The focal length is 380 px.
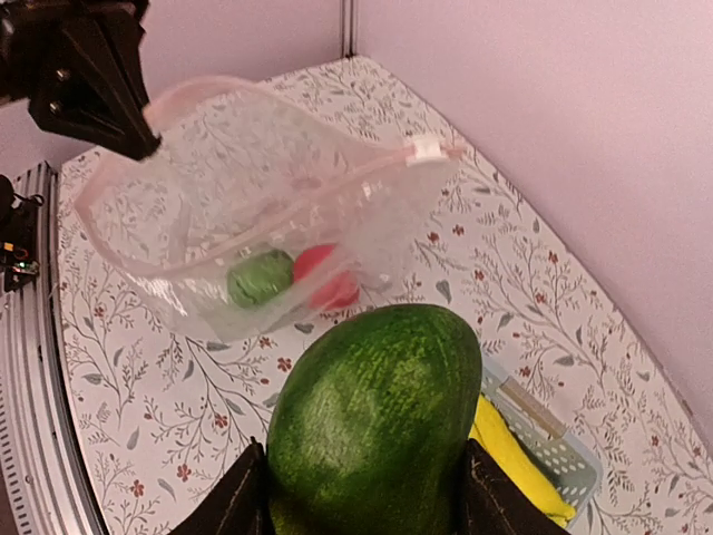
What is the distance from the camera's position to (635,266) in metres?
0.42

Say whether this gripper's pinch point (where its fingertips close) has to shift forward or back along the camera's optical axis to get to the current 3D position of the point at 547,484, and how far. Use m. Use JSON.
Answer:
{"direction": "forward", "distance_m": 0.204}

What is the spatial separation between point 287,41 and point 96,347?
0.70 meters

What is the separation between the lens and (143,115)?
149 millimetres

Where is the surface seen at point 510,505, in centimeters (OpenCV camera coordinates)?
(3.0, 4.7, 6.0)

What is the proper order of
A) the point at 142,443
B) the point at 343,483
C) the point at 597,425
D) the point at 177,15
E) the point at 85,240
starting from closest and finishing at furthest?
the point at 343,483 → the point at 142,443 → the point at 597,425 → the point at 85,240 → the point at 177,15

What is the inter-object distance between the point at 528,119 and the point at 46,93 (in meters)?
0.56

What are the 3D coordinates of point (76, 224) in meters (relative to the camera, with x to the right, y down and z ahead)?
(-0.464, -0.067, 0.504)

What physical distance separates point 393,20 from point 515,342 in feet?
2.05

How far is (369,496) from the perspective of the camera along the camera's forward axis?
0.237 feet

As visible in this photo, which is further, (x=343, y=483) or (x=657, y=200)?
(x=657, y=200)

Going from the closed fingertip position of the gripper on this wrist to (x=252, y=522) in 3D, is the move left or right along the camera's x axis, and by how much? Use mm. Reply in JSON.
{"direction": "left", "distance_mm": 27}

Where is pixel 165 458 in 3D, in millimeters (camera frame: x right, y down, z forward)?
(-210, 211, 341)

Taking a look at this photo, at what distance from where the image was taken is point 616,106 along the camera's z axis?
35.3 cm

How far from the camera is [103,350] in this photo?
0.40 m

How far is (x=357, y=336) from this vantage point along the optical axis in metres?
0.09

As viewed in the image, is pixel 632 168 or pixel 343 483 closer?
pixel 343 483

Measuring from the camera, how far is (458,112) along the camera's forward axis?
0.62 m

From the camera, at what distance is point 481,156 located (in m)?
0.60

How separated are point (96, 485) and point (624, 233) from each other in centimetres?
72.6

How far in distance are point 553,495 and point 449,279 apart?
0.937 feet

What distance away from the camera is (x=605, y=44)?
32.4 centimetres

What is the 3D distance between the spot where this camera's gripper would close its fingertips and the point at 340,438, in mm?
25

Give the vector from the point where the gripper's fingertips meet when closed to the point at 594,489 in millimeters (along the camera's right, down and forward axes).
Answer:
(217, 155, 167)

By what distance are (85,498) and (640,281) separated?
0.75 m

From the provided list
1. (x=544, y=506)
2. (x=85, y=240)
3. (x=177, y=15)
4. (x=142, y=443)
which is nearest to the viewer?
(x=544, y=506)
